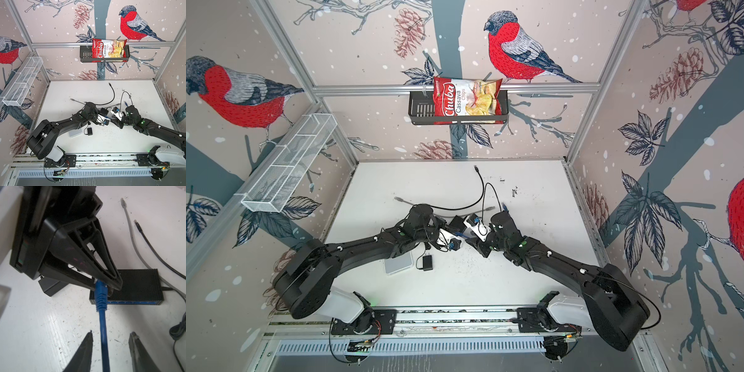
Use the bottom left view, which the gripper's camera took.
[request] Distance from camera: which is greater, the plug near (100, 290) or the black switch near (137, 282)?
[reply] the black switch
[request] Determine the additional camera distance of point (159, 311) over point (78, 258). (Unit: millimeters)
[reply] roughly 98 mm
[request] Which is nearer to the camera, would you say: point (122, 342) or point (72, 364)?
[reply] point (72, 364)
